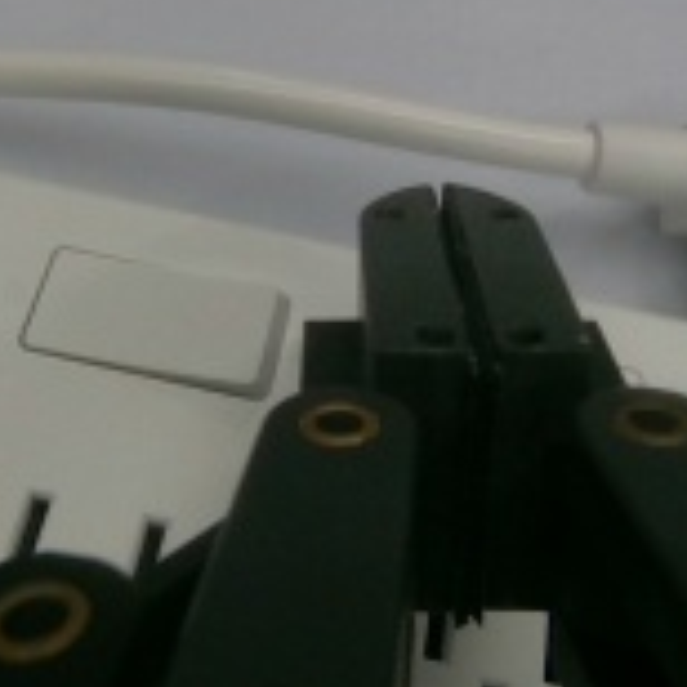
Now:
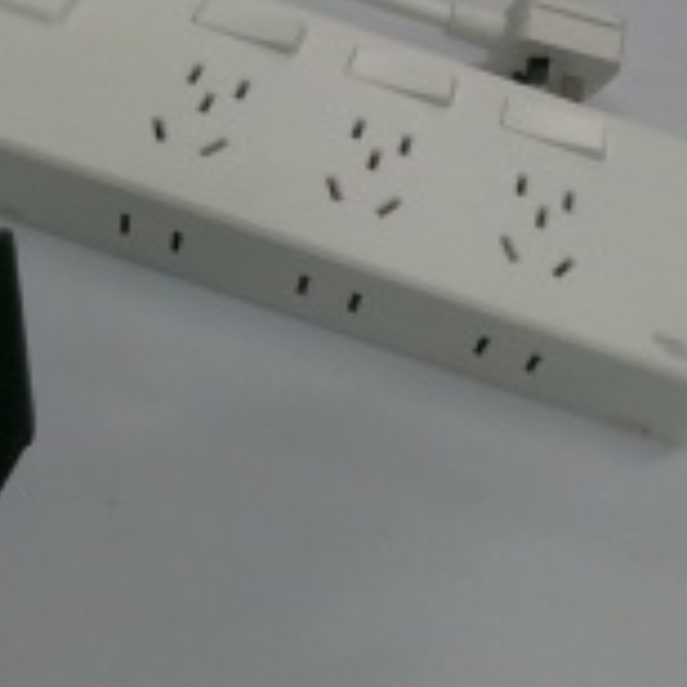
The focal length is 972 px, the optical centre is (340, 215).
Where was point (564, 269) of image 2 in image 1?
out of view
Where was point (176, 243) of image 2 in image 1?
out of view
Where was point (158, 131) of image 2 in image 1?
out of view
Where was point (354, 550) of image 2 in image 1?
out of view
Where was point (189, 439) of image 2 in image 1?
out of view
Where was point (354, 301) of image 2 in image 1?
out of view
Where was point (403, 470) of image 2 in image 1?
out of view
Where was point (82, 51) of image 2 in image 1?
out of view
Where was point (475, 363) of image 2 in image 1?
out of view
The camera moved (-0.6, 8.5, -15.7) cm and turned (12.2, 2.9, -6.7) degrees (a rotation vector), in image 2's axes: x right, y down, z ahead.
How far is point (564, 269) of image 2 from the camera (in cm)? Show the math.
Same point in image 1: out of view, so can't triangulate
Depth ≈ 23.1 cm
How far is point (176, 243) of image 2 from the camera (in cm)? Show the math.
Same point in image 1: out of view, so can't triangulate
Depth ≈ 22.8 cm
